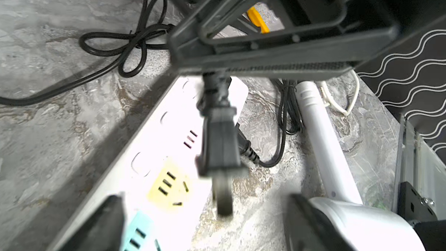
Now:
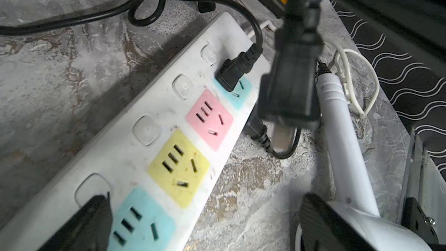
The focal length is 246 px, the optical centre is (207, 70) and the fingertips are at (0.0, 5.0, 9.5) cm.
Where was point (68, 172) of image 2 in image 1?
[83, 208]
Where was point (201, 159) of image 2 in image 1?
[191, 180]
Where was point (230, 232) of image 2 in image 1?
[228, 238]
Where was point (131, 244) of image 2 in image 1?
out of view
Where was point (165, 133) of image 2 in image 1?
[158, 163]
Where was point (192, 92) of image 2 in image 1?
[178, 124]
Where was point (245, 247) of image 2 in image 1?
[243, 250]
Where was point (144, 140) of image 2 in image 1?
[141, 171]
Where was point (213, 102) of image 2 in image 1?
[197, 130]
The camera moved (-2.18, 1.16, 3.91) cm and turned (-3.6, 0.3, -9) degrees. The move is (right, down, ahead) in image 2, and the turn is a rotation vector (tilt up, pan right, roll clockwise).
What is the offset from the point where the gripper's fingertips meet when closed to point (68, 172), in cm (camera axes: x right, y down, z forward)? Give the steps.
Same point in image 1: (83, 208)
Lens distortion: small
Corrected for the turn = (83, 208) rotated by (3.6, -0.3, 9) degrees = (67, 168)
Parallax in y = 168 − 172 = -4 px, too small to triangulate
Depth by eye ≈ 12.1 cm
Right of the camera ≈ -6.8 cm
Down from the camera ≈ 4.7 cm
Offset = (right, down, depth) − fingertips = (-6.8, 4.7, 12.1) − (0.0, 5.0, 9.5) = (-6.8, -0.3, 2.6) cm
Between the fingers? no
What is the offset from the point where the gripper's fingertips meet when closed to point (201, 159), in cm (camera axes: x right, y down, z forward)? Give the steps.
Same point in image 1: (191, 180)
Lens distortion: small
Corrected for the turn = (191, 180) rotated by (3.6, -0.3, 9) degrees = (175, 158)
Parallax in x = 175 − 201 = -26 px
Pixels from centre = 175 − 207 = -32 px
Depth = (focal length × move right − pixels from centre × move ahead) ÷ parallax = (246 × (-2.18) − (-32) × 3.91) ÷ (-26) = (-536.28 − (-125.12)) ÷ (-26) = -411.16 ÷ (-26) = 15.8 cm
Right of the camera ≈ -0.4 cm
Down from the camera ≈ 5.4 cm
Offset = (right, down, depth) − fingertips = (-0.4, 5.4, 15.8) − (0.0, 5.0, 9.5) = (-0.4, 0.4, 6.3) cm
Between the fingers? no
